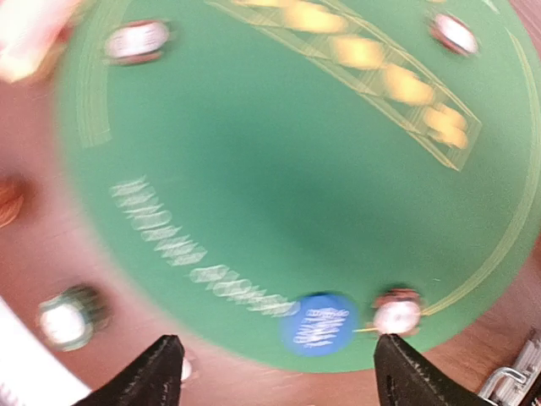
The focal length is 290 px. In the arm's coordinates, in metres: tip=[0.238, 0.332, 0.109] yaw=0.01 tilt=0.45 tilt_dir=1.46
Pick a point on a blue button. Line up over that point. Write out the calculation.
Blue button: pixel (319, 329)
Where the gripper would land: (270, 287)
Gap right in the image ≈ 0.034 m
Gap up in the image ≈ -0.032 m
Image right, in the arm's axes = (cos(yaw), sin(yaw)) = (cos(0.01), sin(0.01)) = (1.000, 0.010)
Image up, in the arm's axes = (-sin(yaw), cos(yaw)) = (-0.010, 1.000)
Move = gap right * image right + gap up * image up = 0.034 * (1.000, 0.010) + (-0.032) * (-0.010, 1.000) = (0.034, -0.032) m
New position = tip + move = (0.238, 0.332) + (0.034, -0.032) = (0.272, 0.300) m
Length of the move = sqrt(0.034^2 + (-0.032)^2) = 0.047 m
Lined up before moving (within 0.02 m)? 0.047 >= 0.02, so no
